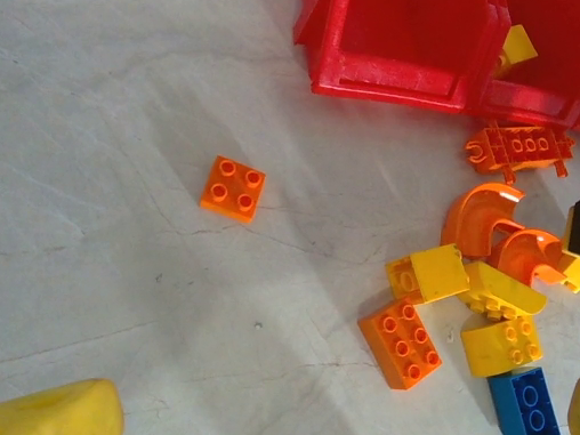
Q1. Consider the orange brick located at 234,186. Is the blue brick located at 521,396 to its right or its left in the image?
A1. right

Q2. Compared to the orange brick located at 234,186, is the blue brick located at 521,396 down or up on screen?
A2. down

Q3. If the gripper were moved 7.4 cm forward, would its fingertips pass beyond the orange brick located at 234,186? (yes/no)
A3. no

